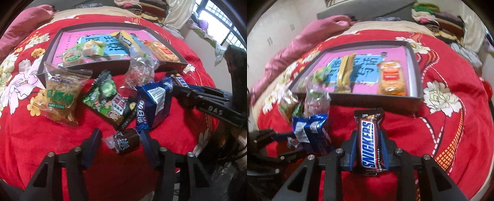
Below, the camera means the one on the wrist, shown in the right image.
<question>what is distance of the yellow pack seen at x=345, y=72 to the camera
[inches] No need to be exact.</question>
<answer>Depth: 6 in.</answer>
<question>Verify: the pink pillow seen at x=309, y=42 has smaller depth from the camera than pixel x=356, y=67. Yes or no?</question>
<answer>no</answer>
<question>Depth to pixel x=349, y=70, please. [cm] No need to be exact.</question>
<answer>The depth is 17 cm.</answer>
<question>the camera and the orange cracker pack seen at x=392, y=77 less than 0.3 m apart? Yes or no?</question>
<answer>yes</answer>
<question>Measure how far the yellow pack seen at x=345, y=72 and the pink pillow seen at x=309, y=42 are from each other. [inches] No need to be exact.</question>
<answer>Close to 29 in.</answer>
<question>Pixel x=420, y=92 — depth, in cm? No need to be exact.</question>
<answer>It's about 11 cm away.</answer>
